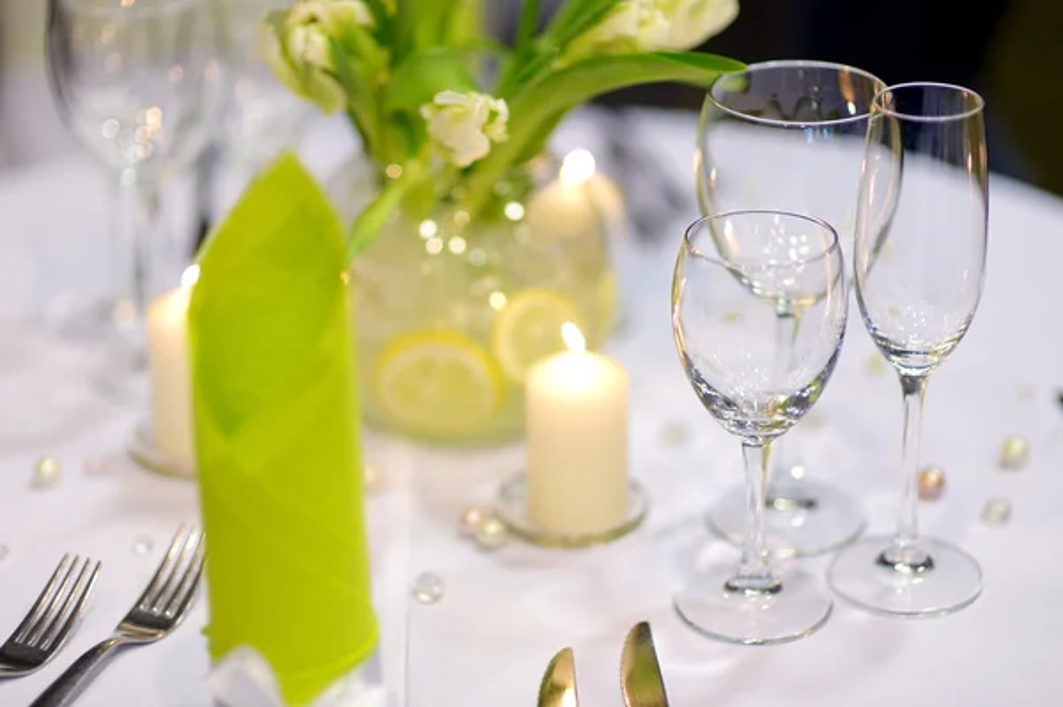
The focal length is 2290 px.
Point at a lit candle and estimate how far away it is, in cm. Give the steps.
Position in the image: (576, 440)
Edge pixels: (573, 325), (578, 534)
Span in the image = √((578 − 573)² + (534 − 325)²) = 209 px
True span ≈ 9.7 cm
Depth = focal length × true span ÷ span in the image = 2290 × 9.7 ÷ 209 = 106.3 cm
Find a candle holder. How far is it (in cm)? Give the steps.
Position in the image: (558, 539)
Edge pixels: (495, 512), (640, 523)
Span in the image = √((640 − 495)² + (523 − 512)²) = 145 px
True span ≈ 6.9 cm
Depth = focal length × true span ÷ span in the image = 2290 × 6.9 ÷ 145 = 109.0 cm
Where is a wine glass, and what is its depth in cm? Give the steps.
Position in the image: (920, 312)
Edge pixels: (904, 615), (931, 84)
Span in the image = √((931 − 904)² + (615 − 84)²) = 532 px
True span ≈ 22.4 cm
Depth = focal length × true span ÷ span in the image = 2290 × 22.4 ÷ 532 = 96.4 cm
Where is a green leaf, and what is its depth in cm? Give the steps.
Position in the image: (581, 91)
Edge pixels: (472, 172), (741, 62)
Span in the image = √((741 − 472)² + (172 − 62)²) = 291 px
True span ≈ 13.7 cm
Depth = focal length × true span ÷ span in the image = 2290 × 13.7 ÷ 291 = 107.8 cm
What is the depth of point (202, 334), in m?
0.870
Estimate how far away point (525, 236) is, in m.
1.155
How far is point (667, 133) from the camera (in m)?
1.480
